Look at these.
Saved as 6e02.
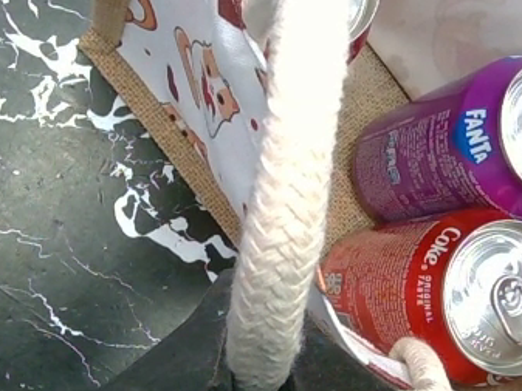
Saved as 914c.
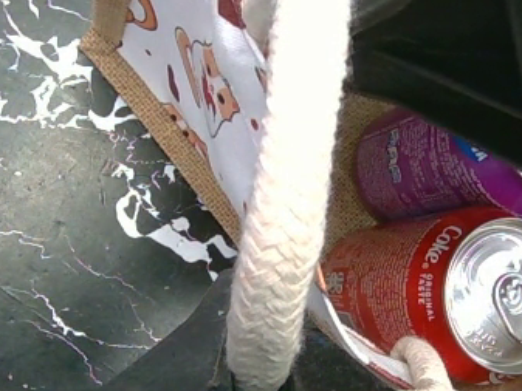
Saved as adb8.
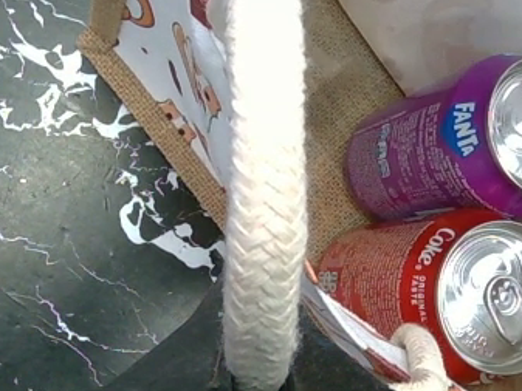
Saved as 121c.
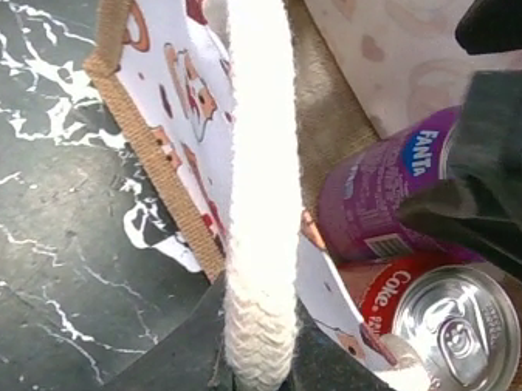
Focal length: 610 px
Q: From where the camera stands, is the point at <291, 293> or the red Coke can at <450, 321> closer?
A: point at <291, 293>
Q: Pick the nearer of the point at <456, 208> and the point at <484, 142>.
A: point at <484, 142>
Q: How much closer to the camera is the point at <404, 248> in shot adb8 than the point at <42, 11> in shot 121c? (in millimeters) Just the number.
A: 78
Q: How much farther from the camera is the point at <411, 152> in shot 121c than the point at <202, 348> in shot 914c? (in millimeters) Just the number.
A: 152
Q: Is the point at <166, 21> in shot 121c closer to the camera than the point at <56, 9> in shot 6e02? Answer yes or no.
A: yes
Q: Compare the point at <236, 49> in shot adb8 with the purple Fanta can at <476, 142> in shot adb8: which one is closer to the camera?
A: point at <236, 49> in shot adb8
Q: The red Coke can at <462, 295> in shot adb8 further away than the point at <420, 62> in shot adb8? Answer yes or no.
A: no
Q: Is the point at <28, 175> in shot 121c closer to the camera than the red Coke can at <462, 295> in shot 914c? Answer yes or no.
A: no
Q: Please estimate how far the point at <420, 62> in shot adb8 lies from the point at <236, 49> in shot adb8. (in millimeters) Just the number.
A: 250
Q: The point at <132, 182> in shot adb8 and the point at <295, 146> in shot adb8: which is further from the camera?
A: point at <132, 182> in shot adb8
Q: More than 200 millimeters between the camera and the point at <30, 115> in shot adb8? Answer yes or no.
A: yes
